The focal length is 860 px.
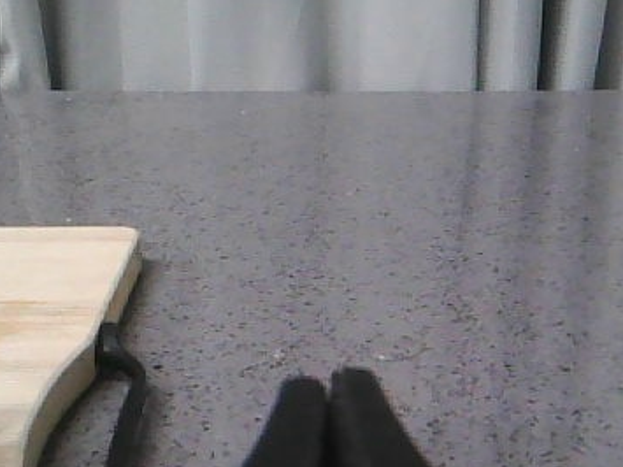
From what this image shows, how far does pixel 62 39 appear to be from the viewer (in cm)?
70.0

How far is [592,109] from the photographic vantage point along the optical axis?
2.108 ft

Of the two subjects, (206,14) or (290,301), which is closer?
(290,301)

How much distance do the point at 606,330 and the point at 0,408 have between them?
22.0 centimetres

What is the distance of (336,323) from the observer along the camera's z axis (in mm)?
341

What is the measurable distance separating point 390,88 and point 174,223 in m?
0.32

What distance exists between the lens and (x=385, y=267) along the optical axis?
38.8 cm

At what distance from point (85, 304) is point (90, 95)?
1.268ft

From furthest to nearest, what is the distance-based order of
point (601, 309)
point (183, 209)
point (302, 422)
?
point (183, 209) → point (601, 309) → point (302, 422)

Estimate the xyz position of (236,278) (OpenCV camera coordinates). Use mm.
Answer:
(-33, 20, 380)

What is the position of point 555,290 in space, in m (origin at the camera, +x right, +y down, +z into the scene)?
(0.105, 0.024, 0.367)

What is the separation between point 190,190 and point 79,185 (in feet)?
0.21

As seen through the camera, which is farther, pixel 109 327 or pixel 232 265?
pixel 232 265

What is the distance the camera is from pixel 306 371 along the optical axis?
1.018 feet

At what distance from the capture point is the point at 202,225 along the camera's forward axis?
0.43m

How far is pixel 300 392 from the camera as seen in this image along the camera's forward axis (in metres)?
0.11

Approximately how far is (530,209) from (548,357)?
15.1 cm

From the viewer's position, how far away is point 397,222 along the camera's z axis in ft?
1.44

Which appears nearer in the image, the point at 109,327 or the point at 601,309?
the point at 109,327

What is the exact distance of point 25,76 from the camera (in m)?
0.68

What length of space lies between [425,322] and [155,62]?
17.20 inches

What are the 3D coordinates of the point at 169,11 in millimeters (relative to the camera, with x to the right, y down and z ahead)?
(-114, -178, 686)

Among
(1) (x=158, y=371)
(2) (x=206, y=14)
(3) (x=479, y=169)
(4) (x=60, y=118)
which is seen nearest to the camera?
(1) (x=158, y=371)
